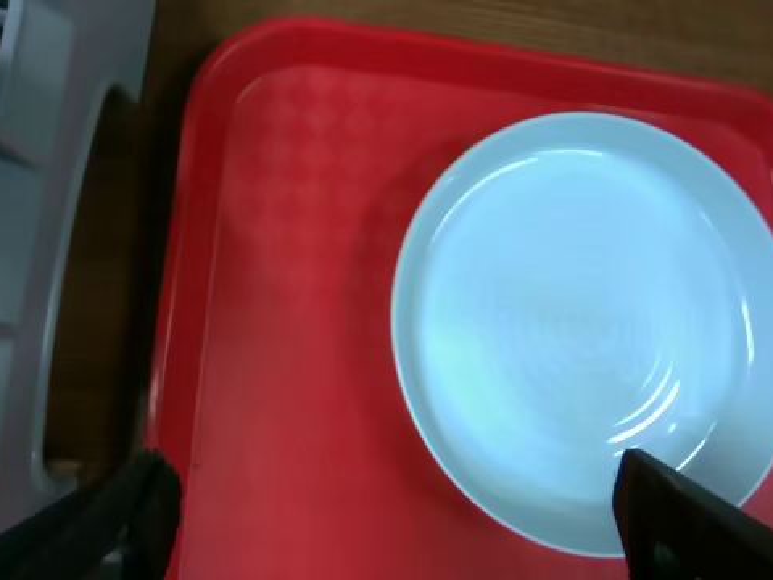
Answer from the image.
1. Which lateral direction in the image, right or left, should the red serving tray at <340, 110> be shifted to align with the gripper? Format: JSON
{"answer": "right"}
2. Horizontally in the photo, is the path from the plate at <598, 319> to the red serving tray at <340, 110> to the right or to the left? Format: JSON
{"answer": "left"}
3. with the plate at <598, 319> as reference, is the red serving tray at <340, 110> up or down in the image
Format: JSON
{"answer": "up"}
